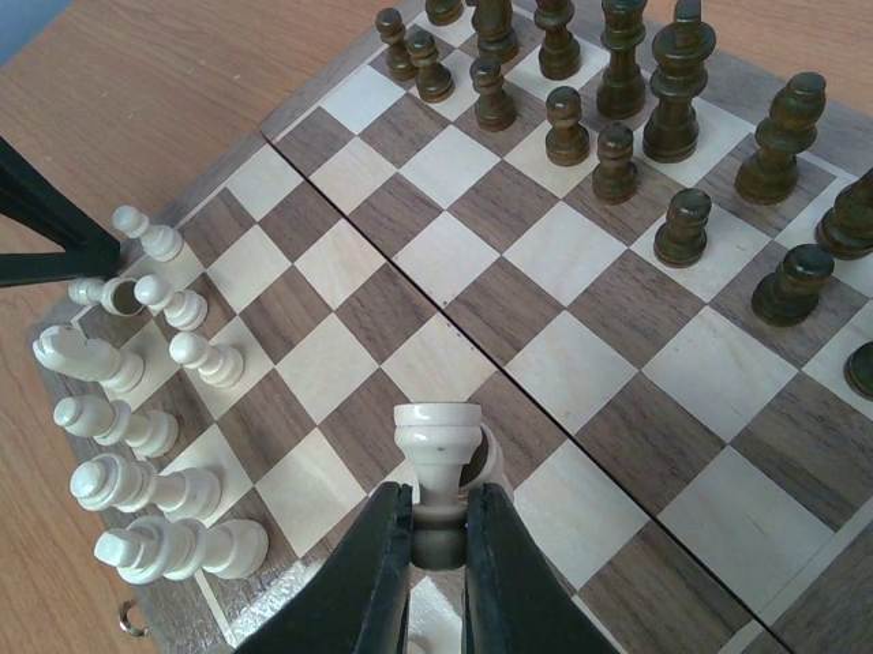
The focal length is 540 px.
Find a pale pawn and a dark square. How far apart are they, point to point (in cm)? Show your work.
Pale pawn: pixel (183, 307), depth ≈ 20.9 cm
Dark square: pixel (634, 307), depth ≈ 16.8 cm
Offset in the image plane ≈ 16.2 cm
Depth offset = 20.9 - 16.8 = 4.1 cm
Distance = √(offset in the image plane² + depth offset²) = √(16.2² + 4.1²) = 16.7 cm
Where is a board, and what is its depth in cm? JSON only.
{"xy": [389, 252], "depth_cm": 20.2}
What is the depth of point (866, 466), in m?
0.14
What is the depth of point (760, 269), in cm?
16.2
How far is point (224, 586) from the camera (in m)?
0.17
